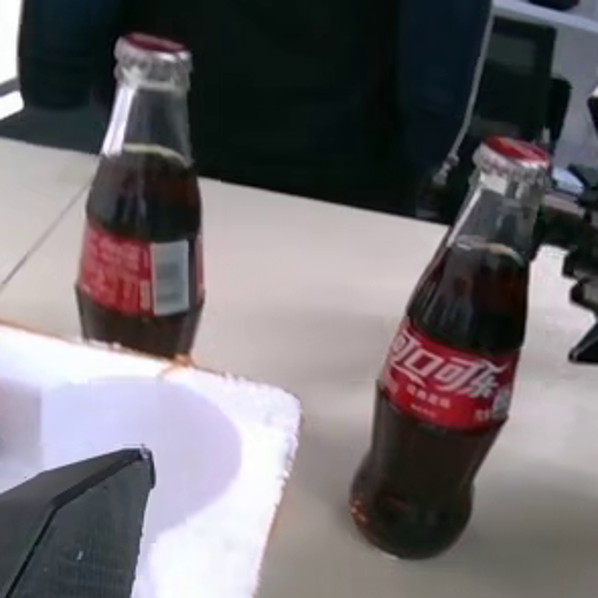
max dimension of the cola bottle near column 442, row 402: 18 centimeters.
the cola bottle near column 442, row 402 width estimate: 5 centimeters.
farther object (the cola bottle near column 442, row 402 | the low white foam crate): The cola bottle.
